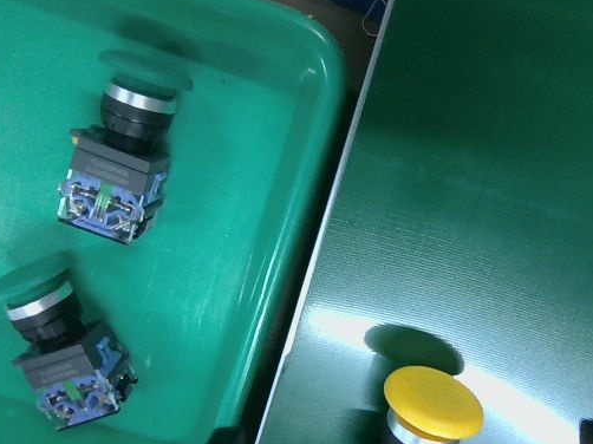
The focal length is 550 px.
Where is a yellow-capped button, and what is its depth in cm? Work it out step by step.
Location: (427, 397)
Edge pixels: (384, 383), (482, 421)
Size in pixels = √((482 - 384)² + (421 - 383)²) = 105 px
Physical size ≈ 3.9 cm
Distance = focal length · physical size / size in pixels = 550 · 3.9 / 105 = 20.4 cm
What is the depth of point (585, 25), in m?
0.190
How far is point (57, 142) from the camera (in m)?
0.259
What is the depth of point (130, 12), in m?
0.243
